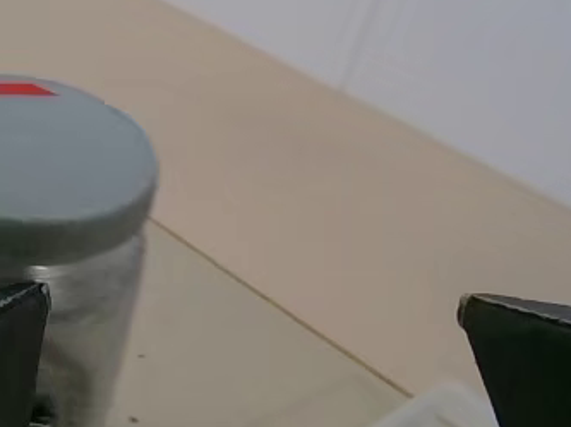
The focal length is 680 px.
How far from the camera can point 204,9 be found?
0.76 metres

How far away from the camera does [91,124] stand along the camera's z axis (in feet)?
0.45

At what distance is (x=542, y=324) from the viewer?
0.08 meters

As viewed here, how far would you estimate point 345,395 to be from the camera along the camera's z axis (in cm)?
32.5

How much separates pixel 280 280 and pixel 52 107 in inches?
10.25

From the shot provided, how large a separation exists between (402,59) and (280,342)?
41.3 centimetres

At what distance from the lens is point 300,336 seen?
0.35m

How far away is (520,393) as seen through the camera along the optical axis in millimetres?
91

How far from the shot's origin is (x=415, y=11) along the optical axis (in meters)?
0.66

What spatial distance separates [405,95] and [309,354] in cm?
40.3

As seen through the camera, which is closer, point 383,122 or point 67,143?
point 67,143

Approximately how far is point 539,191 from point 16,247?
60.0 centimetres

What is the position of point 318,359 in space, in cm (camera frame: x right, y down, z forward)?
(1.6, 7.3, 34.3)

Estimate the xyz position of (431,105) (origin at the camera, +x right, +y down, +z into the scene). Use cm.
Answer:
(13.8, -10.4, 67.7)

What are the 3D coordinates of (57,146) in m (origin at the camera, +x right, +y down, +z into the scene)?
(-0.044, -0.013, 0.127)

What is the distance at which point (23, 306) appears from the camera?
8.8 centimetres

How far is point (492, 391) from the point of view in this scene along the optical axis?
0.10 metres

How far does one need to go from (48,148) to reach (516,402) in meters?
0.09
